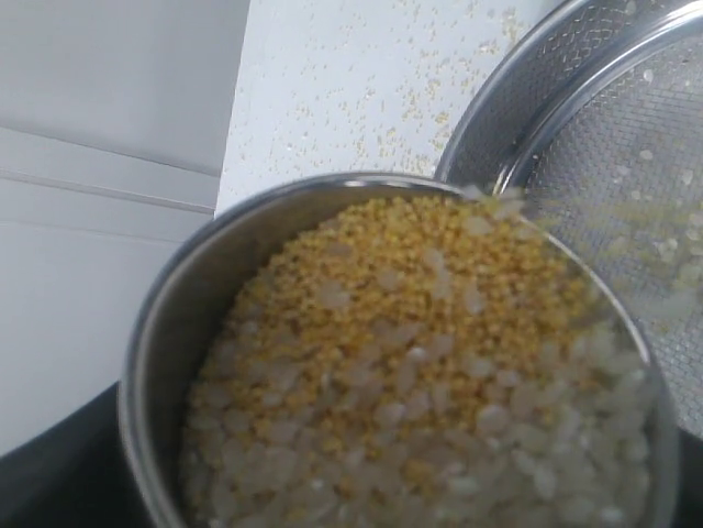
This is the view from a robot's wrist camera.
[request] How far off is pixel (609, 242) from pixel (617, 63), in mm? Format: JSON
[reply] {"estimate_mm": 70}
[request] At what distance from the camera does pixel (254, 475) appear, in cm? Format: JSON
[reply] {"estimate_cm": 7.0}
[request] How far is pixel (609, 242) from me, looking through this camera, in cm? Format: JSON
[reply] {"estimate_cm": 21.5}
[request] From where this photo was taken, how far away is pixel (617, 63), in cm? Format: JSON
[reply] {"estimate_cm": 21.3}
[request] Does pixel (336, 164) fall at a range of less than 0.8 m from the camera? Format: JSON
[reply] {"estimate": true}
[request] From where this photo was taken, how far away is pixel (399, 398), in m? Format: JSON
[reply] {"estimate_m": 0.080}
